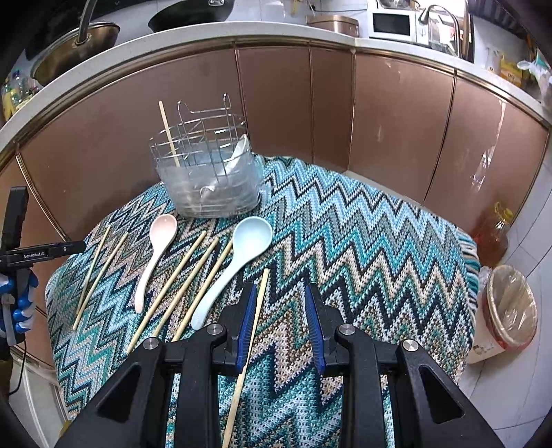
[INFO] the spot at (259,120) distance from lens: 56.2 centimeters
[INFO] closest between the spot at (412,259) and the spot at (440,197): The spot at (412,259)
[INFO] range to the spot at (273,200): 33.1 centimeters
